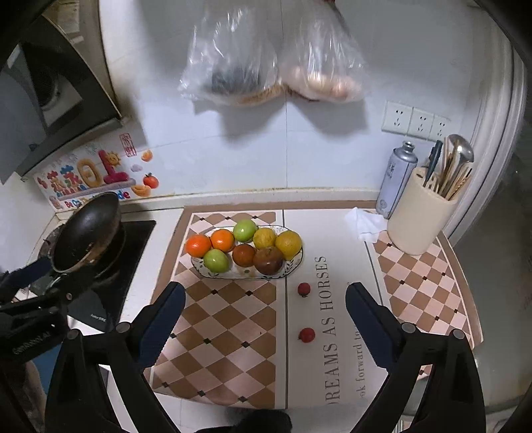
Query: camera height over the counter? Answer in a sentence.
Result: The lens's height over the counter is 16.8 inches.
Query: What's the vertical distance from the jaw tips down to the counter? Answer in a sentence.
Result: The tool tip's height over the counter is 12.1 inches.
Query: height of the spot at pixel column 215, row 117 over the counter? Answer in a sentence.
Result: The spot at pixel column 215, row 117 is 11.1 inches above the counter.
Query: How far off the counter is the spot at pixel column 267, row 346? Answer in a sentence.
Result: Relative to the counter, the height of the spot at pixel column 267, row 346 is 0.0 inches.
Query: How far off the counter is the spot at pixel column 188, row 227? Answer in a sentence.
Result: Relative to the counter, the height of the spot at pixel column 188, row 227 is 0.0 inches.
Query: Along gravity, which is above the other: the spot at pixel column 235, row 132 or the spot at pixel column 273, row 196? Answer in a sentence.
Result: Of the spot at pixel column 235, row 132 and the spot at pixel column 273, row 196, the spot at pixel column 235, row 132 is higher.
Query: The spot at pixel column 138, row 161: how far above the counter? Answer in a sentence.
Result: Relative to the counter, the height of the spot at pixel column 138, row 161 is 7.6 inches.
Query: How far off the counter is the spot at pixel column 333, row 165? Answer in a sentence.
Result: Relative to the counter, the height of the spot at pixel column 333, row 165 is 4.9 inches.
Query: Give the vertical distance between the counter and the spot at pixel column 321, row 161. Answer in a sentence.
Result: Measured up from the counter, the spot at pixel column 321, row 161 is at 5.4 inches.
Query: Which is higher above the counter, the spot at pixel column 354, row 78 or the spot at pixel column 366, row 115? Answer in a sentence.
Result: The one that's higher is the spot at pixel column 354, row 78.
